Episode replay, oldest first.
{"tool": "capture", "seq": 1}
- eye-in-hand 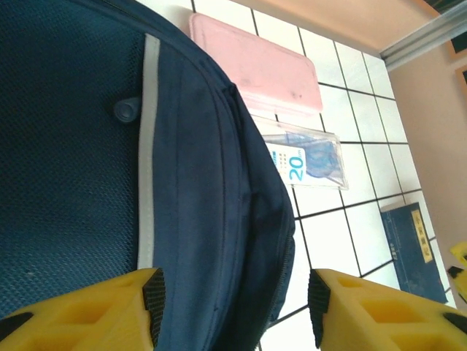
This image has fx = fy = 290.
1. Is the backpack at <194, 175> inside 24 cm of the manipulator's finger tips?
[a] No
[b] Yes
b
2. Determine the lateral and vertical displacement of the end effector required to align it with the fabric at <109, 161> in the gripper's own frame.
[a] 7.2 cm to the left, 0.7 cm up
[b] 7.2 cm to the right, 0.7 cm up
a
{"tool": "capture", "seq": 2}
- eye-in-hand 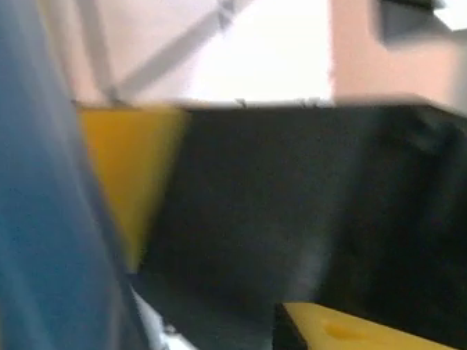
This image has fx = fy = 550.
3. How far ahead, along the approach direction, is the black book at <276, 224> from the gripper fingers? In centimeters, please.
0.9 cm
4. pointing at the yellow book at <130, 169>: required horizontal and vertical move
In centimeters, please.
0.7 cm to the left, 2.0 cm up
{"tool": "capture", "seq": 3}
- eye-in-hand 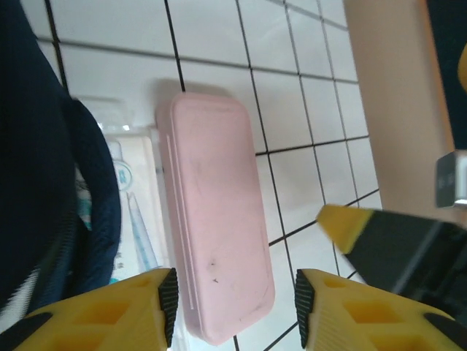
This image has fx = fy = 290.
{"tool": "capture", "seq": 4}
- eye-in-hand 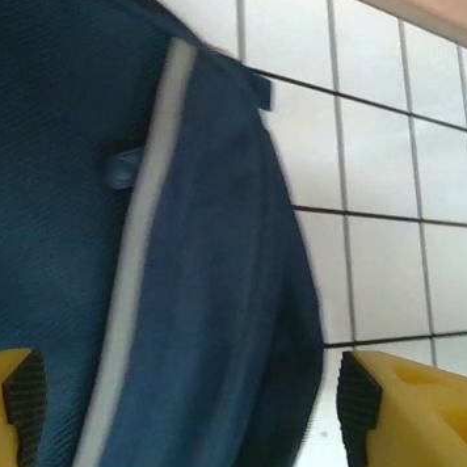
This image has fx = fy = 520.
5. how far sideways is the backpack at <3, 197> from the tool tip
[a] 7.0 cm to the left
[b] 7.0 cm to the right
a
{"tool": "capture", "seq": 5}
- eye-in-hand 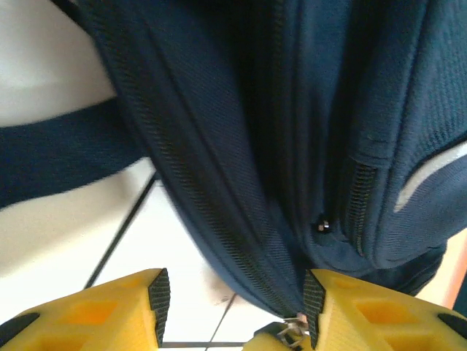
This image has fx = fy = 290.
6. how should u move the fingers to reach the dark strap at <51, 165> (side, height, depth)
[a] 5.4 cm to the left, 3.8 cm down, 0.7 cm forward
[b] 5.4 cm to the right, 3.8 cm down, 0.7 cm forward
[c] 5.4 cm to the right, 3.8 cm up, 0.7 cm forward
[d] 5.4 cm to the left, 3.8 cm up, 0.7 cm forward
d
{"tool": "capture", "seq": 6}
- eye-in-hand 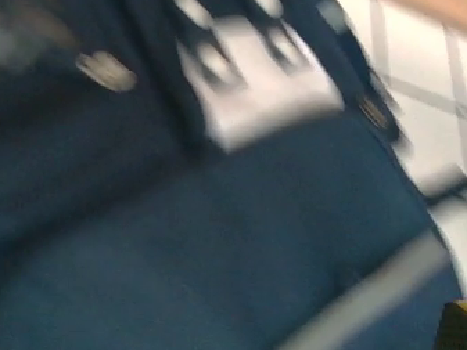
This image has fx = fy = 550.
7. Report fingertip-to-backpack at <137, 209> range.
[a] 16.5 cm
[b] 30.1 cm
a
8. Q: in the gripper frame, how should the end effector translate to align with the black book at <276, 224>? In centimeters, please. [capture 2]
1.8 cm to the right, 1.5 cm up
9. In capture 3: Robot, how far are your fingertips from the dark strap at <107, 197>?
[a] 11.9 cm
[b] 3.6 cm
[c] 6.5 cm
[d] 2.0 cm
a
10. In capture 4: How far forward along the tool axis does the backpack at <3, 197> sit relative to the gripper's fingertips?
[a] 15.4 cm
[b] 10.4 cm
b
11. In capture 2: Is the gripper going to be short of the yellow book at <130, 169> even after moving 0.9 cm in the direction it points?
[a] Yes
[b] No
a
